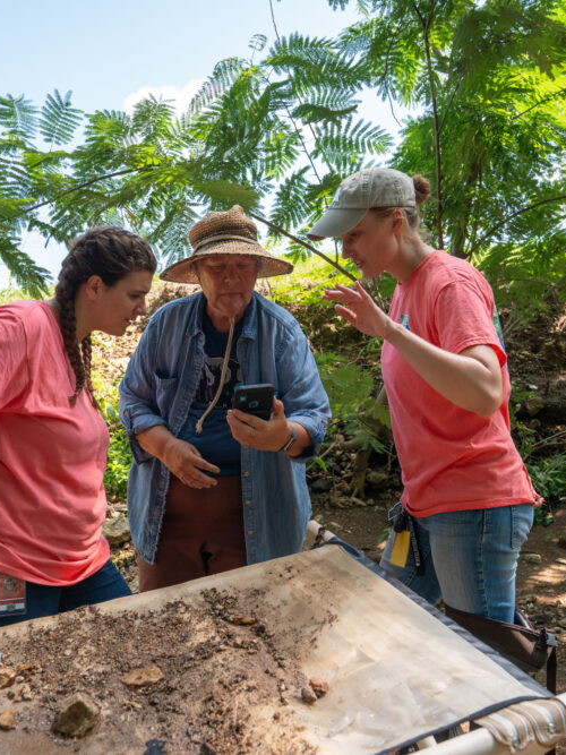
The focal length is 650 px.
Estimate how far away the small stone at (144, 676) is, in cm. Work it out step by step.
Opposite edges: (123, 683), (161, 670)
Actual size ≈ 8.8 cm
Apparent size = √((161 - 123)² + (683 - 670)²) = 40 px
Depth = focal length · actual size / apparent size = 650 · 8.8 / 40 = 143.0 cm
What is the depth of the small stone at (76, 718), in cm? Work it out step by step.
Opposite edges: (54, 716), (101, 716)
Actual size ≈ 9.1 cm
Apparent size = 101 - 54 = 47 px
Depth = focal length · actual size / apparent size = 650 · 9.1 / 47 = 125.9 cm
